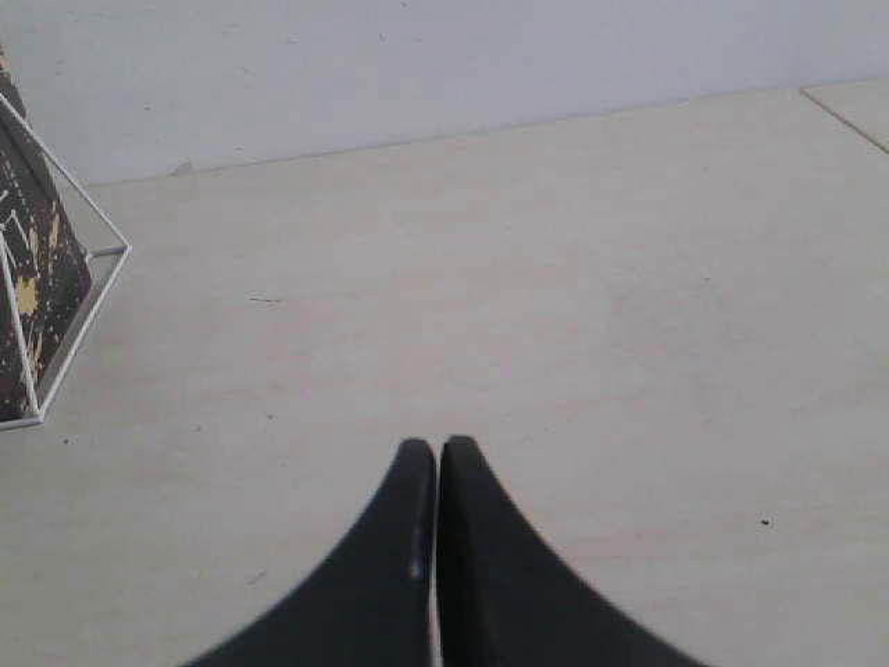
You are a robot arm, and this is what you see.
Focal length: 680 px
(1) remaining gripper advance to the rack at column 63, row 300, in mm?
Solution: 333 millimeters
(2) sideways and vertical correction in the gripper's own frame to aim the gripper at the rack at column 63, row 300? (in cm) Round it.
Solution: 25 centimeters left; 9 centimeters down
